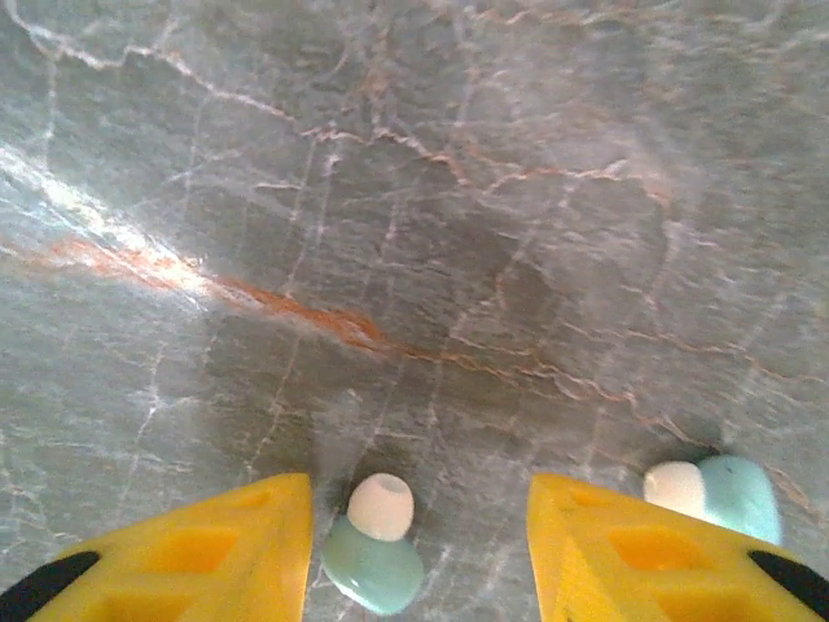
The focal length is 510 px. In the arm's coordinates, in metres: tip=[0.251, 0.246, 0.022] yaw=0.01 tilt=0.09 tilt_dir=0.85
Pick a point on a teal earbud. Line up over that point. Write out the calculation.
Teal earbud: at (373, 551)
Spot straight below the gripper: (419, 470)
Offset right in the image ≈ -0.009 m
Offset up in the image ≈ -0.013 m
Image right, in the arm's axes = (cos(yaw), sin(yaw)) = (cos(0.01), sin(0.01)) = (1.000, 0.010)
Image up, in the arm's axes = (-sin(yaw), cos(yaw)) = (-0.010, 1.000)
Move = offset right · image right + offset up · image up = -0.009 · (1.000, 0.010) + (-0.013) · (-0.010, 1.000) = (-0.009, -0.013) m
Target = tip + move = (0.251, 0.246) + (-0.009, -0.013) = (0.242, 0.233) m
Length of the move = √((-0.009)² + (-0.013)²) = 0.016 m
Lined up before the move (within 0.02 m)? 0.016 < 0.02, so yes
